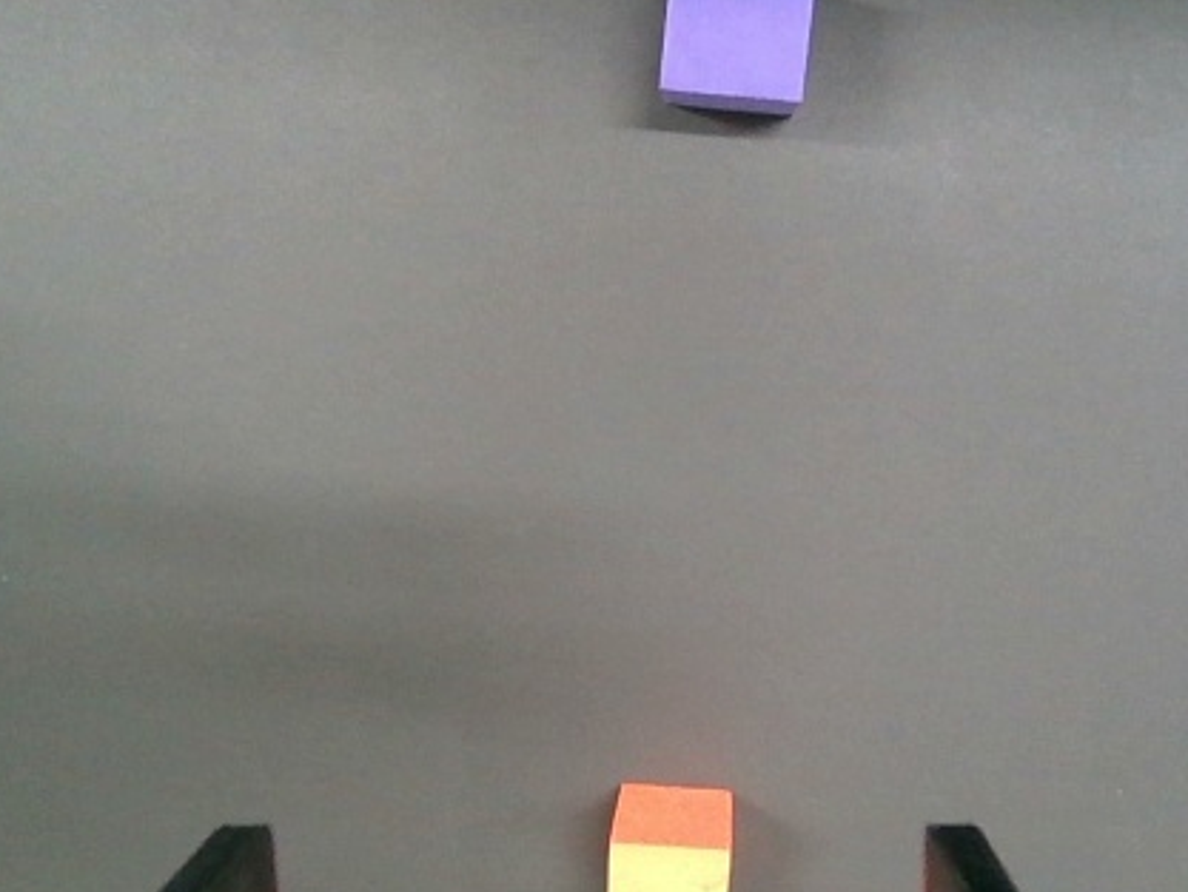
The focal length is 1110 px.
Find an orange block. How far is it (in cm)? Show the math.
Pixel: (673, 833)
Opposite edges: (611, 868), (728, 875)
Size in the image = √((728 - 611)² + (875 - 868)²) = 117 px
True size ≈ 5.8 cm
Distance = focal length × true size / size in the image = 1110 × 5.8 / 117 = 55.0 cm
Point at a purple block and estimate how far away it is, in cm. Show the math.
Pixel: (742, 1)
Opposite edges: (665, 21), (806, 35)
Size in the image = √((806 - 665)² + (35 - 21)²) = 142 px
True size ≈ 6.0 cm
Distance = focal length × true size / size in the image = 1110 × 6.0 / 142 = 46.9 cm
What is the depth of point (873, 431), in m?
0.55
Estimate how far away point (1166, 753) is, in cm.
57.7
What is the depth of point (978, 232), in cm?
52.9
